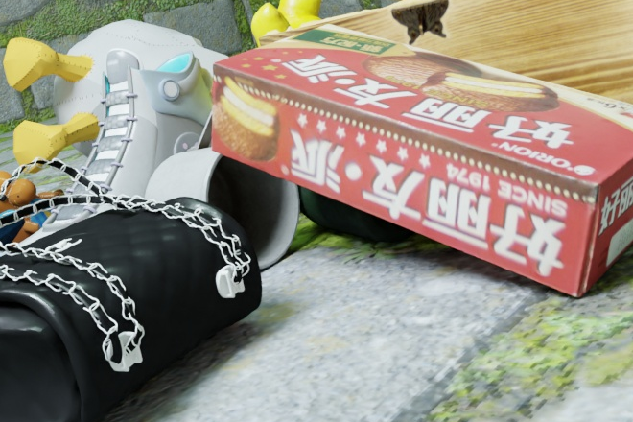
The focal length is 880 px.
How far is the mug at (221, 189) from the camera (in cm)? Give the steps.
Edges: (162, 161), (291, 241)
Physical size ≈ 10.1 cm
Size in the image = √((291 - 162)² + (241 - 161)²) = 152 px
Distance from the camera = focal length · physical size / size in the image = 880 · 10.1 / 152 = 58.5 cm
